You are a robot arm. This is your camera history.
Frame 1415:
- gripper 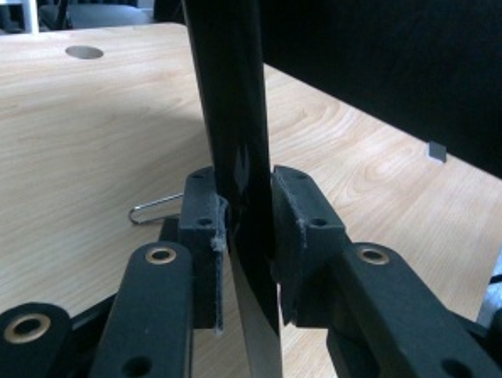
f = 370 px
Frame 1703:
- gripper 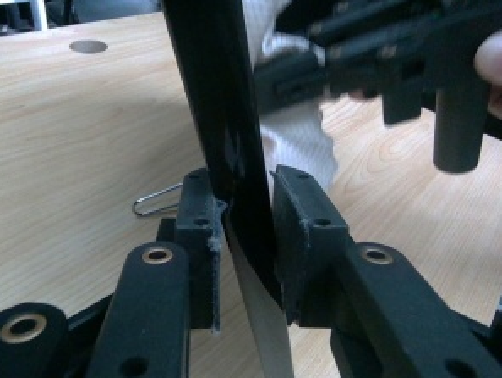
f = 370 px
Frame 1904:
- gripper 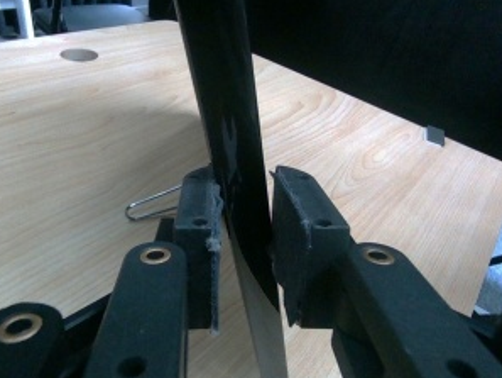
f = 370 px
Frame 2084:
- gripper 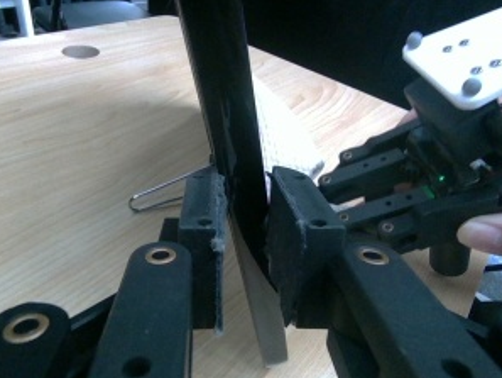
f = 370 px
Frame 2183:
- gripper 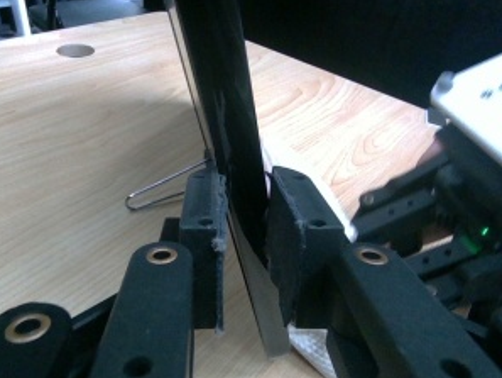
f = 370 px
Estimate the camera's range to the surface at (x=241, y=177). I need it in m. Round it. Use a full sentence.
The surface at (x=241, y=177) appears at a camera distance of 0.10 m.
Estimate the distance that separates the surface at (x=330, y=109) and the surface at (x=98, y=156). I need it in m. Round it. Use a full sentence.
Taking depth into account, the surface at (x=330, y=109) and the surface at (x=98, y=156) are 0.28 m apart.
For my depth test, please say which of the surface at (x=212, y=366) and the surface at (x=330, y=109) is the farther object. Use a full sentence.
Measured from the camera, the farther of the surface at (x=212, y=366) and the surface at (x=330, y=109) is the surface at (x=330, y=109).
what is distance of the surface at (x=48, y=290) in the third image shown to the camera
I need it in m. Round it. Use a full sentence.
The surface at (x=48, y=290) in the third image shown is at a depth of 0.21 m.
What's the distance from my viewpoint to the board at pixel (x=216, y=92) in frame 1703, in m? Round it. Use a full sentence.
The board at pixel (x=216, y=92) in frame 1703 appears at a camera distance of 0.08 m.
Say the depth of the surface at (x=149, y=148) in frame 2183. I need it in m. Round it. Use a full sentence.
From the lens, the surface at (x=149, y=148) in frame 2183 is about 0.33 m away.
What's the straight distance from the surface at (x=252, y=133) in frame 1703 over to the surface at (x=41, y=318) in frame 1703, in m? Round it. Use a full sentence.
The actual distance between the surface at (x=252, y=133) in frame 1703 and the surface at (x=41, y=318) in frame 1703 is close to 0.05 m.
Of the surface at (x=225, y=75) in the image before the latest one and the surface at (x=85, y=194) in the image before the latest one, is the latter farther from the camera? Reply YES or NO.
YES.
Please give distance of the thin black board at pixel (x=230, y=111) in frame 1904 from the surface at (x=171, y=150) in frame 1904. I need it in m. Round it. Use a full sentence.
Between the thin black board at pixel (x=230, y=111) in frame 1904 and the surface at (x=171, y=150) in frame 1904, the distance is 0.27 m.
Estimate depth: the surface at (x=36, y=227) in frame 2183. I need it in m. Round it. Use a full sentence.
The estimated depth of the surface at (x=36, y=227) in frame 2183 from the camera is 0.24 m.
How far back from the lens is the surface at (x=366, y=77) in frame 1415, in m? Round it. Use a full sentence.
The camera sees the surface at (x=366, y=77) in frame 1415 at a depth of 1.29 m.
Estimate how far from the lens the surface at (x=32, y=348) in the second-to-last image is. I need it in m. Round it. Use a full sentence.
The distance between the lens and the surface at (x=32, y=348) in the second-to-last image is 0.05 m.
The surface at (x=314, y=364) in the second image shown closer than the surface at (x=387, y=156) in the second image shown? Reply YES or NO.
YES.
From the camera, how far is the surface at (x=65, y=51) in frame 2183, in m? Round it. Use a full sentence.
The camera's distance to the surface at (x=65, y=51) in frame 2183 comes out to 0.47 m.
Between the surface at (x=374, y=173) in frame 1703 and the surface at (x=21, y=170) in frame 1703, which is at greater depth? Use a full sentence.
Of the surface at (x=374, y=173) in frame 1703 and the surface at (x=21, y=170) in frame 1703, the more distant from the viewpoint is the surface at (x=374, y=173) in frame 1703.
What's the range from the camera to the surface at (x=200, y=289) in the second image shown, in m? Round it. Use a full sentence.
The distance from the camera to the surface at (x=200, y=289) in the second image shown is 0.08 m.
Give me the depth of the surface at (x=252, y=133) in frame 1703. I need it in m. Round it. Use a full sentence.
The camera is separated from the surface at (x=252, y=133) in frame 1703 by 0.08 m.
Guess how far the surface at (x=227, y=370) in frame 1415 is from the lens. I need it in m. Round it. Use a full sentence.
Measured from the camera, the surface at (x=227, y=370) in frame 1415 is 0.19 m away.
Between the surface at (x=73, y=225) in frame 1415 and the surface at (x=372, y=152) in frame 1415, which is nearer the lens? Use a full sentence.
Of the surface at (x=372, y=152) in frame 1415 and the surface at (x=73, y=225) in frame 1415, the lower depth value goes to the surface at (x=73, y=225) in frame 1415.
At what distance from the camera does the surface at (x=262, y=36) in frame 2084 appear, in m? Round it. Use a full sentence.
Relative to the camera, the surface at (x=262, y=36) in frame 2084 sits at a depth of 1.49 m.
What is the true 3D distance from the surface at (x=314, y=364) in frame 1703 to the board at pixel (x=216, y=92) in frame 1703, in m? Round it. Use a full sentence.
As the crow flies, the surface at (x=314, y=364) in frame 1703 to the board at pixel (x=216, y=92) in frame 1703 is 0.17 m.
